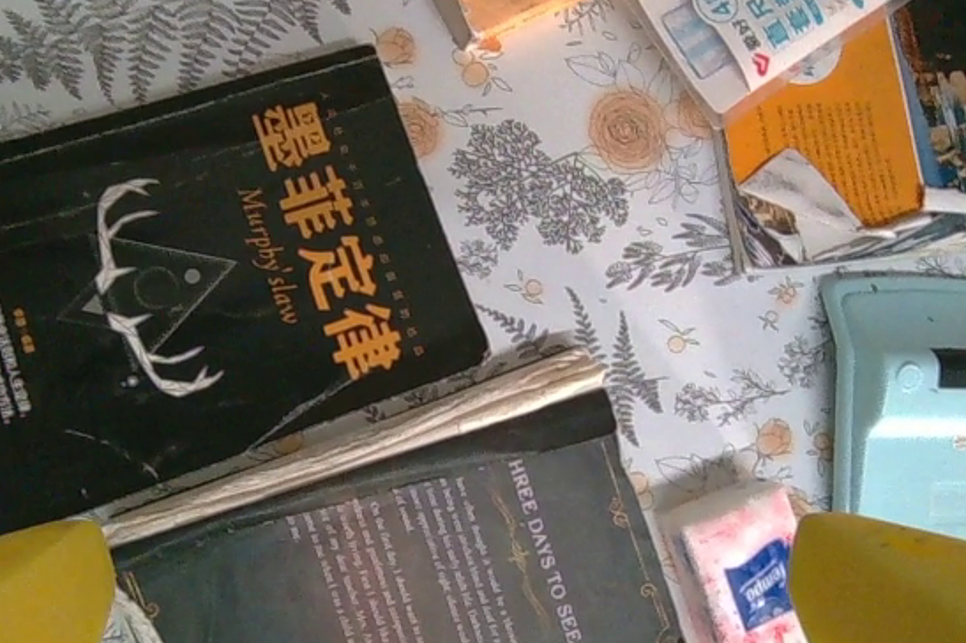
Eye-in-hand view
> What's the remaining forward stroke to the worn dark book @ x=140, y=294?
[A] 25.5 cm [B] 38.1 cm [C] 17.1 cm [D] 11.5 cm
[C]
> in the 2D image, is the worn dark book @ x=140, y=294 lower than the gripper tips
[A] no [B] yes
[A]
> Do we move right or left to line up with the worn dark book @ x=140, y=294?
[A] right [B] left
[B]
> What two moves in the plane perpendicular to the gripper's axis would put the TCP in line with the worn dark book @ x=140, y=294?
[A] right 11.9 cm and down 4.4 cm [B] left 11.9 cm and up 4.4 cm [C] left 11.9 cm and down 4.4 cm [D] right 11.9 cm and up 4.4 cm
[C]
